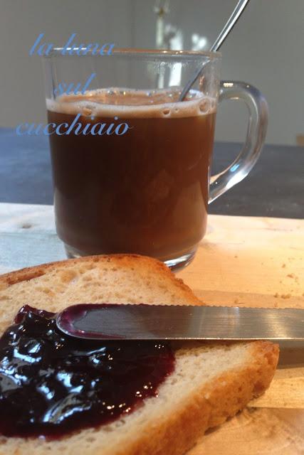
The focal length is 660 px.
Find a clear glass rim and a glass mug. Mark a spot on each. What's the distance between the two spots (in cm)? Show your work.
Clear glass rim: at (141, 52), depth ≈ 27.1 cm
Glass mug: at (139, 151), depth ≈ 27.9 cm
Offset in the image plane ≈ 4.0 cm
Depth offset = 27.9 - 27.1 = 0.8 cm
Distance = √(offset in the image plane² + depth offset²) = √(4.0² + 0.8²) = 4.1 cm
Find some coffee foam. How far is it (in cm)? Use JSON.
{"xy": [133, 104], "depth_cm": 27.8}
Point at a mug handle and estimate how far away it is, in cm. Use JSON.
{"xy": [250, 141], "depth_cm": 32.9}
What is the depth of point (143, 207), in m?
0.290
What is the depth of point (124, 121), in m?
0.273
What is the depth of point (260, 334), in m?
0.244
